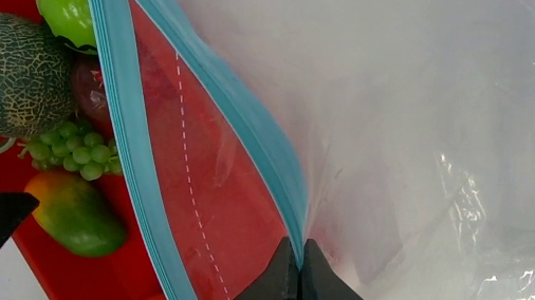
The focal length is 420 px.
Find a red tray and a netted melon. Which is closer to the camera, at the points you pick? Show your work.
Red tray: at (108, 285), depth ≈ 47.0 cm
Netted melon: at (17, 95), depth ≈ 35.3 cm
Depths: 35.3 < 47.0
Answer: netted melon
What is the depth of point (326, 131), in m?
0.341
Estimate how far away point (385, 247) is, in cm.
34.0
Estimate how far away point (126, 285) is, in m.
0.480
